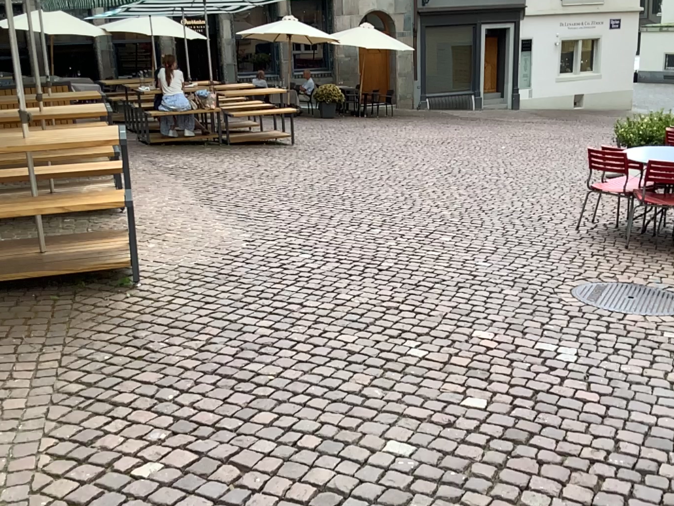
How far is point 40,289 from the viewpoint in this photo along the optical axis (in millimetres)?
4826

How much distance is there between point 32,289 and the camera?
484 centimetres

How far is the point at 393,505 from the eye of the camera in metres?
2.57

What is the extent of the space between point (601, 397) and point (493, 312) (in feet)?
3.88

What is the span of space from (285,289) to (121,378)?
1.42m

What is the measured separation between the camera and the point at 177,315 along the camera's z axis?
4351mm

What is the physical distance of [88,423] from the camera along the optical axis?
3.14 m

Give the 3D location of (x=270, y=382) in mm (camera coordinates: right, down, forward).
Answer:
(-296, 577, 3525)

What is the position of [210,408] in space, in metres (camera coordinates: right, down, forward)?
(-0.52, 0.64, 3.27)

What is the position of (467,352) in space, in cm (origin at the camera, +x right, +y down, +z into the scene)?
(65, 50, 392)

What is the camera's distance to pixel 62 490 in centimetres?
267

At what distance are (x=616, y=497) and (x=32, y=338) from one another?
290 cm

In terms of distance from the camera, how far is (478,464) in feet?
9.31

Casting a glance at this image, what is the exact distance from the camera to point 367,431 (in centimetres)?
308

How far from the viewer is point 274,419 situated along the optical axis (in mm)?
3168
